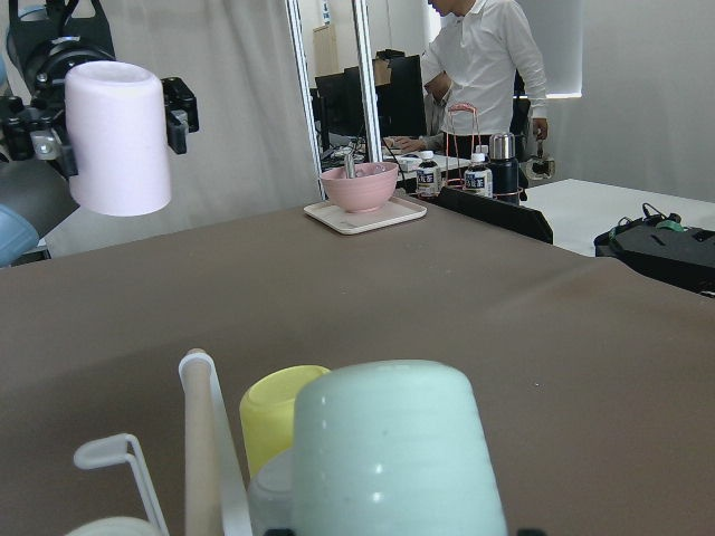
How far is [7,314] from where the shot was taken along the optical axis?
927mm

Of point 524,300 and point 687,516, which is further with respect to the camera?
point 524,300

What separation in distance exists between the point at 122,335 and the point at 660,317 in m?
0.739

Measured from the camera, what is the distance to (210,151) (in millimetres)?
1886

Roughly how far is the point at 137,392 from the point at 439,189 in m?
0.931

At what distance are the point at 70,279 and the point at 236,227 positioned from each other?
39.4 centimetres

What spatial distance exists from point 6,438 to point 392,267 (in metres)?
0.590

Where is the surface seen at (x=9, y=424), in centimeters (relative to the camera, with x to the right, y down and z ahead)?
(-39.8, 18.1, 58.6)

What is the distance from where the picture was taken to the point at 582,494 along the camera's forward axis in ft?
1.292

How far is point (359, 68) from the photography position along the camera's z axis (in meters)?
1.403

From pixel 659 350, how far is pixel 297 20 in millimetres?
1764

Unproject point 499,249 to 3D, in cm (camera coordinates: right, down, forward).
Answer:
(25.0, -3.0, 91.6)

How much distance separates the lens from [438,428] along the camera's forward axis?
0.120 metres

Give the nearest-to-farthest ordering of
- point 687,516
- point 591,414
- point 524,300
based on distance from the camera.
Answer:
point 687,516, point 591,414, point 524,300

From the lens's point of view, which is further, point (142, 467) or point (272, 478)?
point (142, 467)

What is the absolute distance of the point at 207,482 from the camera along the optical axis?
0.209 m

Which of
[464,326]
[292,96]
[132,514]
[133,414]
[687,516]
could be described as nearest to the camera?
[687,516]

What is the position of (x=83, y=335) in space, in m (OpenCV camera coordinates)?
(-0.426, 0.107, 0.799)

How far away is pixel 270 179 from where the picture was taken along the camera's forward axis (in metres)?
1.988

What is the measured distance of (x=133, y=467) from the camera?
0.847 feet

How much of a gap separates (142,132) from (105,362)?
421 mm

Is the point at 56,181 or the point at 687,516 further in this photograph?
the point at 56,181

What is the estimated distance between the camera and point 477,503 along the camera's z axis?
0.372 ft
